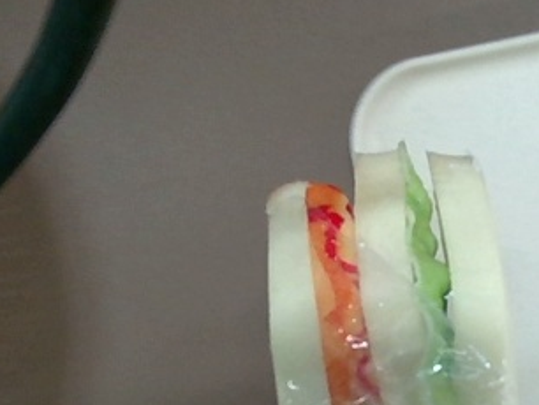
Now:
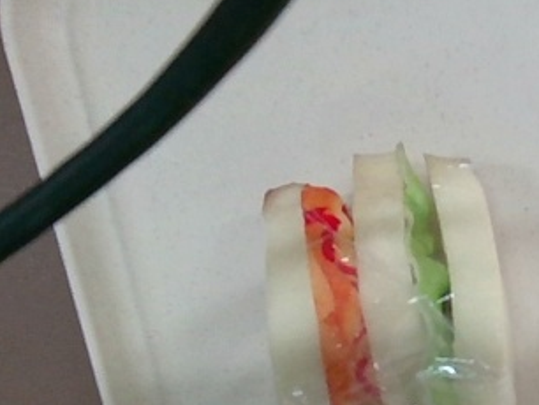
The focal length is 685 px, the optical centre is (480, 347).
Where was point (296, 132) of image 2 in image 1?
[530, 208]
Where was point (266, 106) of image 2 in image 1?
[512, 191]
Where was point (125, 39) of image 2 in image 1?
[422, 147]
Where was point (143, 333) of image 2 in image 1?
hidden
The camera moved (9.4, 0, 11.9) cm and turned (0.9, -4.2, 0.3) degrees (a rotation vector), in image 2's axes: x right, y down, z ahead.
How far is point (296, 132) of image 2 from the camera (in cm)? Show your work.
Same point in image 1: (530, 208)
Lens distortion: small
With the camera's turn undone = (530, 208) rotated by (-0.9, 4.2, -0.3) degrees = (580, 218)
Parallax in x = 580 - 296 = 284 px
Pixels from centre = 580 - 480 = 100 px
Depth = (focal length * move right - pixels from centre * move ahead) / parallax = (685 * 9.4 - 100 * 11.9) / 284 = (6439 - 1190) / 284 = 5249 / 284 = 18.5 cm
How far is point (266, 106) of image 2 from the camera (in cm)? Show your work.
Same point in image 1: (512, 191)
Lens distortion: small
With the camera's turn undone = (512, 191) rotated by (-0.9, 4.2, -0.3) degrees = (562, 201)
Parallax in x = 562 - 266 = 296 px
Pixels from centre = 562 - 480 = 82 px
Depth = (focal length * move right - pixels from centre * move ahead) / parallax = (685 * 9.4 - 82 * 11.9) / 296 = (6439 - 975.8) / 296 = 5463.2 / 296 = 18.5 cm
